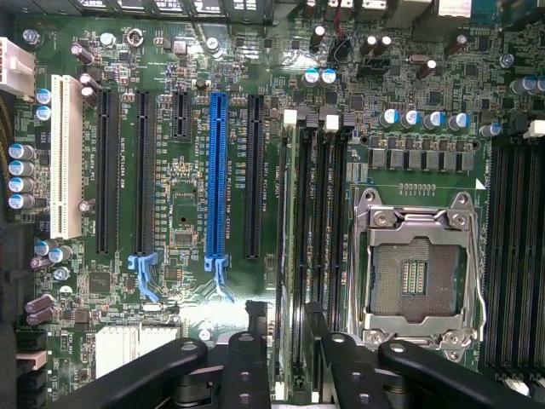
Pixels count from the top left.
Using depth, how far is the surface at (x=211, y=313) from the surface at (x=89, y=360)? No need to be exact.
8 centimeters or so.
Using depth, how far is the surface at (x=433, y=258) from the surface at (x=233, y=210)? No need to be exact.
12 centimeters or so.
Using depth, how far is the surface at (x=36, y=133) from the surface at (x=71, y=273)? No need to be exact.
8 centimeters or so.
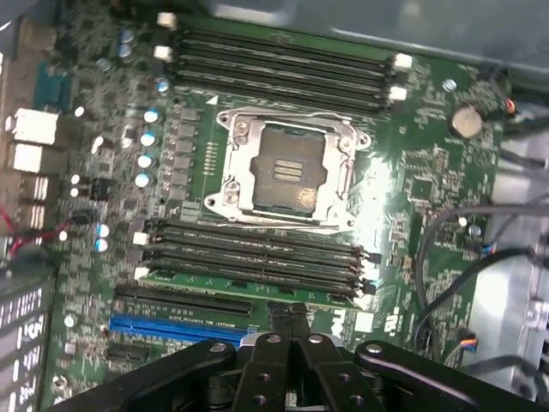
Using depth, how far is the surface at (x=228, y=134) from the surface at (x=371, y=282)? No need to be exact.
14 centimeters or so.
Using depth, how far is the surface at (x=68, y=61) from the surface at (x=219, y=13)? No need to be exact.
10 centimeters or so.
Using depth, how far is the surface at (x=190, y=226) from the surface at (x=453, y=13)? No need to be exact.
20 centimeters or so.
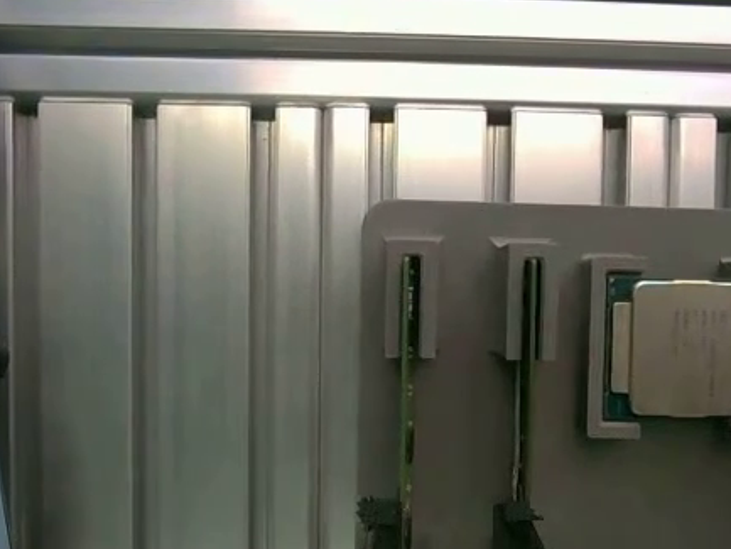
Using depth, how far is the surface at (x=721, y=492) from the surface at (x=508, y=206)? No need to be exact.
12 centimeters or so.
Using depth, how far is the surface at (x=272, y=434) from the surface at (x=419, y=237)? No need to be exact.
8 centimeters or so.
Using depth, how far is the surface at (x=429, y=456) from the surface at (x=203, y=467)? No need to be exact.
8 centimeters or so.
